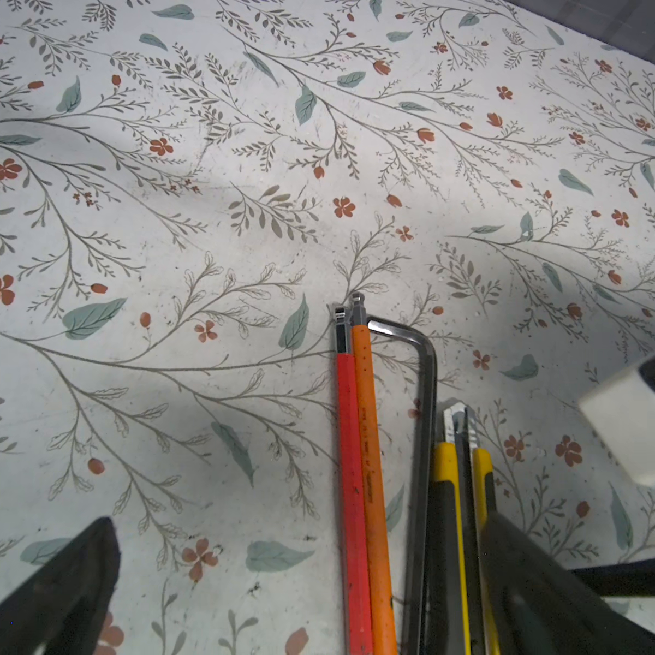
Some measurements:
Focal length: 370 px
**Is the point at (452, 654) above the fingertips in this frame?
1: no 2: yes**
1

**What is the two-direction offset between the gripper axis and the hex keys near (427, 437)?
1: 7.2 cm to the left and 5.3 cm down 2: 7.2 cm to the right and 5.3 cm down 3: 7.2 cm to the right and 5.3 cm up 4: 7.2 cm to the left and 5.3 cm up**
2

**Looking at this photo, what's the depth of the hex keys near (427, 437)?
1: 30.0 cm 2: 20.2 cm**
2

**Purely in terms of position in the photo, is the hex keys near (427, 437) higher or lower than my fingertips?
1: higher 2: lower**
1

